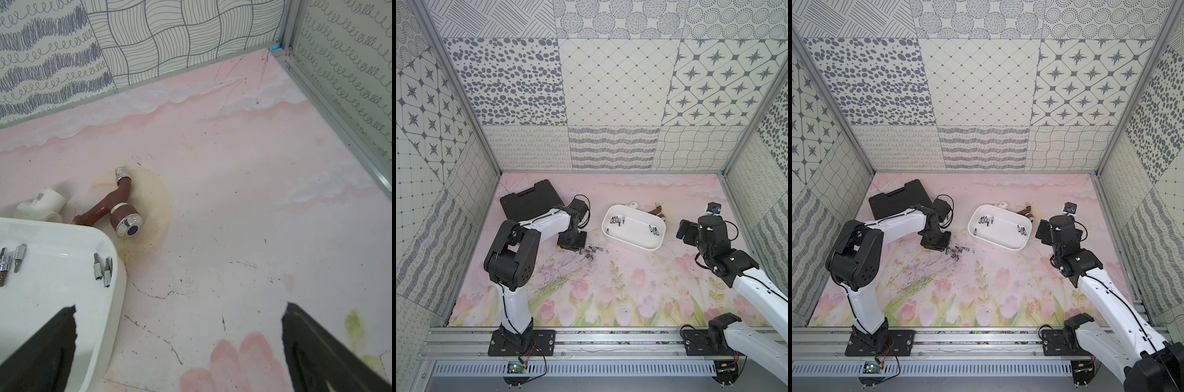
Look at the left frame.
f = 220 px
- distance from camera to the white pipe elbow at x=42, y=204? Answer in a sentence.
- Its depth is about 0.294 m.
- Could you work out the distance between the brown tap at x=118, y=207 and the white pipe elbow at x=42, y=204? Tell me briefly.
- 0.113 m or so.
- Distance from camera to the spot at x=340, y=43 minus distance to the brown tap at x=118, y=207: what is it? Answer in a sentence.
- The spot at x=340, y=43 sits 0.116 m further back.
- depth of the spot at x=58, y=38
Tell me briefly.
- Maybe 0.371 m.
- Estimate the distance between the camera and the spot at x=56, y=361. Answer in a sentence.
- I'd say 0.078 m.
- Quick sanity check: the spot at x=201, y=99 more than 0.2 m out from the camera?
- Yep.
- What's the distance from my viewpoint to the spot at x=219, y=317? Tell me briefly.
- Somewhere near 0.253 m.
